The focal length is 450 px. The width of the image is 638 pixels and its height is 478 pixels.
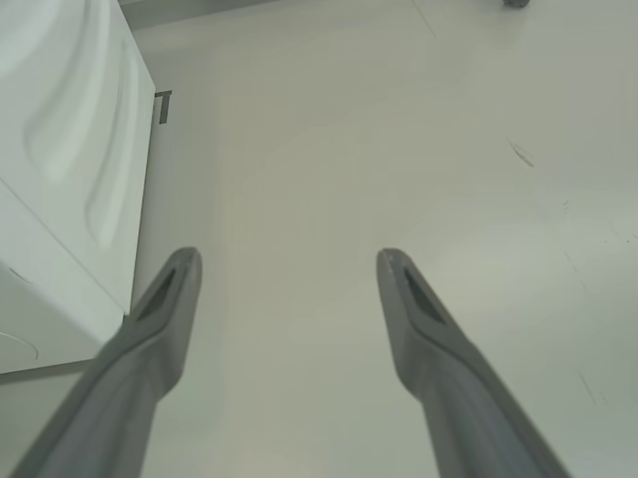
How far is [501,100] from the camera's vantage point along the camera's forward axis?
0.650 metres

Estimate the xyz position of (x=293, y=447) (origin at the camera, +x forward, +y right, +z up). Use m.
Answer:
(0.385, -0.024, -0.183)

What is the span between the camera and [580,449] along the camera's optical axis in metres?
0.369

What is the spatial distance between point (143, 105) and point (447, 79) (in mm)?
454

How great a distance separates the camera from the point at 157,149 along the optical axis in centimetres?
66.8

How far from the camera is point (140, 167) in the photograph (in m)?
0.583

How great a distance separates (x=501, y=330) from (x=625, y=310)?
114 mm

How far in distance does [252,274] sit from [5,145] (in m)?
0.276

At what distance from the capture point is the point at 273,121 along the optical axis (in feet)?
2.222

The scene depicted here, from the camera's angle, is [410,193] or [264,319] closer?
[264,319]

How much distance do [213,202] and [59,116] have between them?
0.743 feet

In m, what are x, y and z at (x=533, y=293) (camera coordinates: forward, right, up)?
(0.460, 0.206, -0.053)

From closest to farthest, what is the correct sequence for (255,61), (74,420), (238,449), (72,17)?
(74,420), (238,449), (72,17), (255,61)

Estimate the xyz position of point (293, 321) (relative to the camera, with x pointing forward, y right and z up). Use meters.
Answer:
(0.462, -0.029, -0.086)

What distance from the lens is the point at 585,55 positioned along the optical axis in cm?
69.4

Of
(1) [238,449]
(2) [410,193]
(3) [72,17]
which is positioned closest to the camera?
(1) [238,449]

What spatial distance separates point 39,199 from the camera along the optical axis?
1.075 ft

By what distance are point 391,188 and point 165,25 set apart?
0.673 metres

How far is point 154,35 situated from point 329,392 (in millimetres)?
831

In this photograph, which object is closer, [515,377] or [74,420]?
[74,420]

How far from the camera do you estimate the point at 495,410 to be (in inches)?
2.75

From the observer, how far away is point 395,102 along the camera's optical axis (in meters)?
0.673

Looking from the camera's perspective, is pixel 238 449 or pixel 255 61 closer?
pixel 238 449
